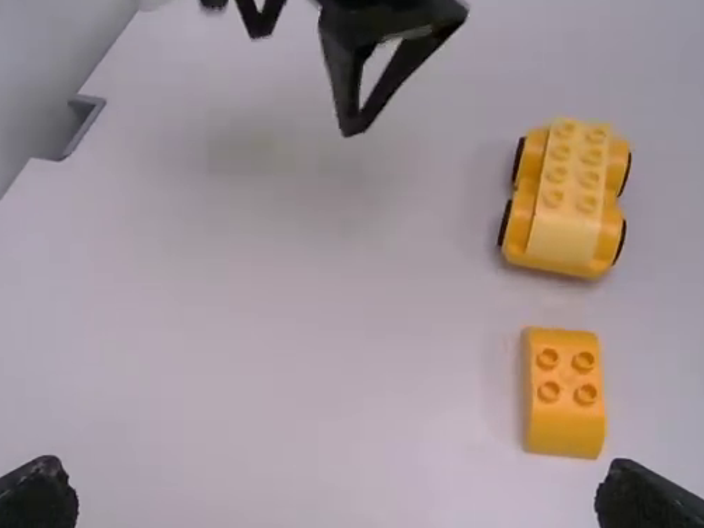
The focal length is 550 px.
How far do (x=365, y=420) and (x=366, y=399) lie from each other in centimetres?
1.1

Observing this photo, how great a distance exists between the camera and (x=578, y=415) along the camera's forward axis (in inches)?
9.55

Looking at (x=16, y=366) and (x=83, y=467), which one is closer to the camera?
(x=83, y=467)

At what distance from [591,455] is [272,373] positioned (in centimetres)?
15.9

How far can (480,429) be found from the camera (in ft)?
0.859

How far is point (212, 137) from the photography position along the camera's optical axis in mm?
386

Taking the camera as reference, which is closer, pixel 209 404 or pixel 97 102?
pixel 209 404

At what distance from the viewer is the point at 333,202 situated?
1.130 ft

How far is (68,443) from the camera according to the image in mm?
276

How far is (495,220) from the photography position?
32.6 cm

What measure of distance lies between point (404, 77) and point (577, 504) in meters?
0.212

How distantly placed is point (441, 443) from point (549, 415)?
51 millimetres

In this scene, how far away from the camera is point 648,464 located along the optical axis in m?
0.247

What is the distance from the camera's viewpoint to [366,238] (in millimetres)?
327

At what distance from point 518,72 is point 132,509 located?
0.361 meters

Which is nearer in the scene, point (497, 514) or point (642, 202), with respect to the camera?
point (497, 514)

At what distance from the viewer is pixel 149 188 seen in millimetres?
367

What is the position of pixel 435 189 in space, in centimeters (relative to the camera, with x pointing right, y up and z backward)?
(5.1, 4.5, -34.2)

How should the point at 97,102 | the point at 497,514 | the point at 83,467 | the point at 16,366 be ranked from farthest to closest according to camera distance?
1. the point at 97,102
2. the point at 16,366
3. the point at 83,467
4. the point at 497,514

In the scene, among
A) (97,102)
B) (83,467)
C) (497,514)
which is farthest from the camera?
(97,102)

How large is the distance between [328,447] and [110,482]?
0.111 meters

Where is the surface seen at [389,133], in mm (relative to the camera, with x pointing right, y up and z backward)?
(24, 86, -370)

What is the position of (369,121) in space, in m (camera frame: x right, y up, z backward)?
(0.009, 0.073, -0.283)
